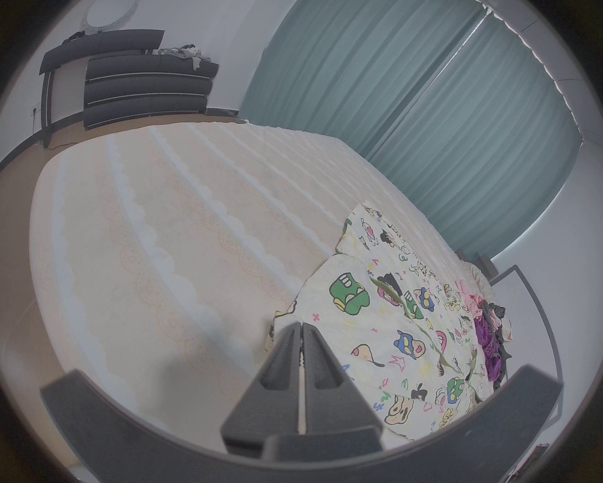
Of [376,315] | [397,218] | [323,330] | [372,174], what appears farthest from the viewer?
[372,174]

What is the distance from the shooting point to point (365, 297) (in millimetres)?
170

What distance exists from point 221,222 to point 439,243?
1.080 metres

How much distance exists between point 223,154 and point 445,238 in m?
1.973

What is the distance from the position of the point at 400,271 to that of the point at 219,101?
2.336 metres

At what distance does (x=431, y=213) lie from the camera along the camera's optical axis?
1303 mm

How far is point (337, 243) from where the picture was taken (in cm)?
22.8

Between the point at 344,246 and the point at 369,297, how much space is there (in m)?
0.078

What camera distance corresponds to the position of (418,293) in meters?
0.268

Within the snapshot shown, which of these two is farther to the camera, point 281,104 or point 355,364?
point 281,104

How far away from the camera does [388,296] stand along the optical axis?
19.9 cm

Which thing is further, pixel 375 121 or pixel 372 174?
pixel 375 121

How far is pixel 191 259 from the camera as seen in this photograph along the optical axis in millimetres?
116

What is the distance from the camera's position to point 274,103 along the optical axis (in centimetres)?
147.3

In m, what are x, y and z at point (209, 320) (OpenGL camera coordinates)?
(-0.063, -0.055, -0.098)

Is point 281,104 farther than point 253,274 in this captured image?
Yes

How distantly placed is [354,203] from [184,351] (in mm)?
386

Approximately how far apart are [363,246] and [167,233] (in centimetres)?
24.0

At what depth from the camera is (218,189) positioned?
18.0 cm

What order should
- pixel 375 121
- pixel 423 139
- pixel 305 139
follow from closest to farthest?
pixel 305 139 < pixel 423 139 < pixel 375 121

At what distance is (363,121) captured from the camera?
121.2 cm

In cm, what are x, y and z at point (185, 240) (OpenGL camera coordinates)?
(-9.9, 0.1, -12.3)

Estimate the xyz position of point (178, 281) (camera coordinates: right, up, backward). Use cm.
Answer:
(-8.9, -2.9, -10.1)
